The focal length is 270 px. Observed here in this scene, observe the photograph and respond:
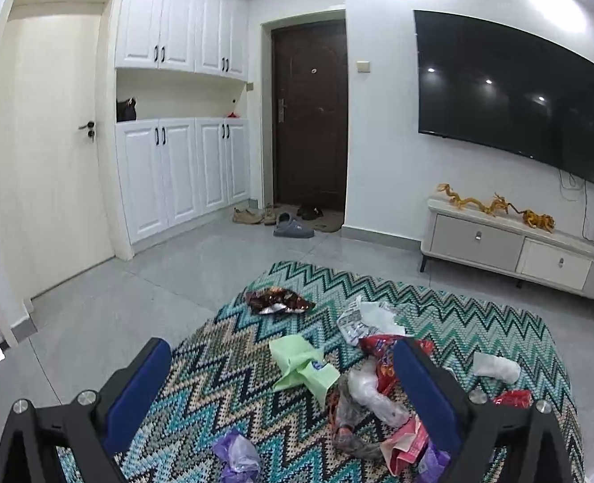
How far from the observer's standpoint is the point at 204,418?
0.769 feet

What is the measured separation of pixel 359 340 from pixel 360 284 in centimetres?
22.2

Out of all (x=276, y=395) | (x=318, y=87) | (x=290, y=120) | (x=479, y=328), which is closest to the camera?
(x=276, y=395)

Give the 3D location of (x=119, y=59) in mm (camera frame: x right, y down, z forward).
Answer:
(-1112, -1207, 1193)

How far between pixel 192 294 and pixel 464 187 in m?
1.750

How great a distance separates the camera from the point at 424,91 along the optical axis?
1.371 m

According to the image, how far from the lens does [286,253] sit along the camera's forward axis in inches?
69.87

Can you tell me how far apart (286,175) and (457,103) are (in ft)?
6.098

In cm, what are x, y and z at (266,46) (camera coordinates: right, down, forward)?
(-28.0, -200.4, 227.3)

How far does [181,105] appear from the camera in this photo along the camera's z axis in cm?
193.4

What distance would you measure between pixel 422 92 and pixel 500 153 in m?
0.626

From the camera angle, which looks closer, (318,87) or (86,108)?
(86,108)

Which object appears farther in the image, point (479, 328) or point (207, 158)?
point (207, 158)

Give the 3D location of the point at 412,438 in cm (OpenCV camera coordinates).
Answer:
(10.5, 16.9, 17.8)

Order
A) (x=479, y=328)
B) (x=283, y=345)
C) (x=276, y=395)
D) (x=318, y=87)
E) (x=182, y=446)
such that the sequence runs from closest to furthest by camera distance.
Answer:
1. (x=182, y=446)
2. (x=276, y=395)
3. (x=283, y=345)
4. (x=479, y=328)
5. (x=318, y=87)

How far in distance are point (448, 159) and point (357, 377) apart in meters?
1.683

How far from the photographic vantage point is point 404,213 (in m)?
1.784

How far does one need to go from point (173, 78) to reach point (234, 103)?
844 mm

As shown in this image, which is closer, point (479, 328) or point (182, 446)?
point (182, 446)

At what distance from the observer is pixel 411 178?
167.6 centimetres

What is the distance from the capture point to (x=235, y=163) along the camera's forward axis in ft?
8.266

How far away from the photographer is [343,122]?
233.7 centimetres

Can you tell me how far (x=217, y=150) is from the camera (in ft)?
7.410
